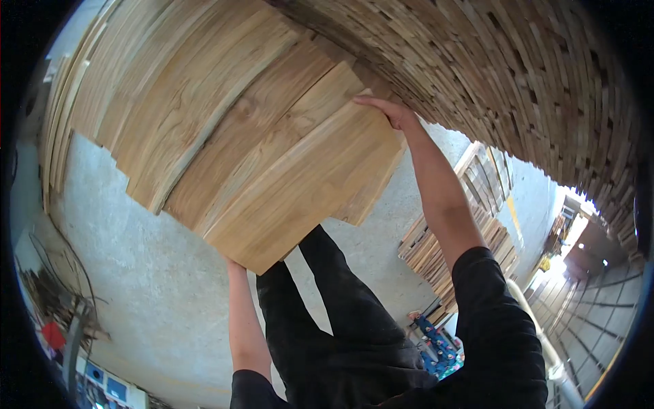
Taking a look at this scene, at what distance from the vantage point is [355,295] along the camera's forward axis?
0.489m

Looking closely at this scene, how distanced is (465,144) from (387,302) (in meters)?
1.473

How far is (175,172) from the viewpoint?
345 mm

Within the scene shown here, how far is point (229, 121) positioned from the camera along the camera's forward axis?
1.168 ft

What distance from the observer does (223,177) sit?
39.9 centimetres

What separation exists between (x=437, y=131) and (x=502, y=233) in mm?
669

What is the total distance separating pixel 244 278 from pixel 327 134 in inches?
15.28

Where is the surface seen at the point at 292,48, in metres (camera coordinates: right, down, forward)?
(-0.078, -0.318, 0.325)

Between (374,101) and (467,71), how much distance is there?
208 millimetres

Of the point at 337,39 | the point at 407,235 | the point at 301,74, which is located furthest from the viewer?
the point at 407,235

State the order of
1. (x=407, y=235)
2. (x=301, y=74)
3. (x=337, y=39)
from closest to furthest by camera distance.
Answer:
(x=301, y=74), (x=337, y=39), (x=407, y=235)

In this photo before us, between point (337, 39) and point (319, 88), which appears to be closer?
point (319, 88)

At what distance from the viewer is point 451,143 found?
111.1 centimetres

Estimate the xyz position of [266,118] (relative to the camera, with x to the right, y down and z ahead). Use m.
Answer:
(-0.129, -0.177, 0.377)

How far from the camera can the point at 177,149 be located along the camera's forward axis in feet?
1.078

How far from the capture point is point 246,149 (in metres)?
0.394

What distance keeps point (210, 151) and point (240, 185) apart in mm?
99

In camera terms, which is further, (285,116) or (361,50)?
(361,50)

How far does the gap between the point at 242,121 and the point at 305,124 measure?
12.9 cm

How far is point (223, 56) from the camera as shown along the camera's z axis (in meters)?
0.278

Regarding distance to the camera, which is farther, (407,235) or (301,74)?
(407,235)

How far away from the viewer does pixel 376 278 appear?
4.697 ft

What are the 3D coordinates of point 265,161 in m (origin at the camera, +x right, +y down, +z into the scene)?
(-0.132, -0.093, 0.401)
